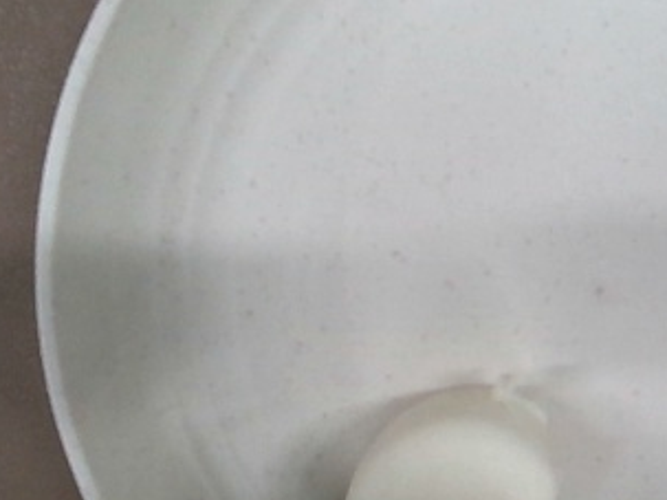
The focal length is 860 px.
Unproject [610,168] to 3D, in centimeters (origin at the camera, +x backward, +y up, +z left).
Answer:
(-15.5, 1.5, -5.2)

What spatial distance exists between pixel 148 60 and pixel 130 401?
0.06m

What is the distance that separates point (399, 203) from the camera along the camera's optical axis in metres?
0.16

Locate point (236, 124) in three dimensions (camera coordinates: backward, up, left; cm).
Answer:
(-15.8, 2.2, 1.6)

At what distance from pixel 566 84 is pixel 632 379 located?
0.06 m

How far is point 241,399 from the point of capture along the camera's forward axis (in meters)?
0.16

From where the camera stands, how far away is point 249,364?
0.537 feet

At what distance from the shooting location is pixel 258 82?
0.16 meters

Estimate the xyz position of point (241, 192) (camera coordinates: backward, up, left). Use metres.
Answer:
(-0.161, 0.010, 0.016)

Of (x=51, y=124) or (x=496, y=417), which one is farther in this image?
(x=51, y=124)

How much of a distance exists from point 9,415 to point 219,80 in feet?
0.26

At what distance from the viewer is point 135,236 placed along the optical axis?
15.6 centimetres

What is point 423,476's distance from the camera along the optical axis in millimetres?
141

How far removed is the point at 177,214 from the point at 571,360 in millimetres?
77

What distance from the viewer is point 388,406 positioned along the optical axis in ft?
0.54

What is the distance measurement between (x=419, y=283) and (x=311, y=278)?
0.79 inches

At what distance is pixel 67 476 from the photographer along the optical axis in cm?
17.7

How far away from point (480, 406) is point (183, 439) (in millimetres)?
55

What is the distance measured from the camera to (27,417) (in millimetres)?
176
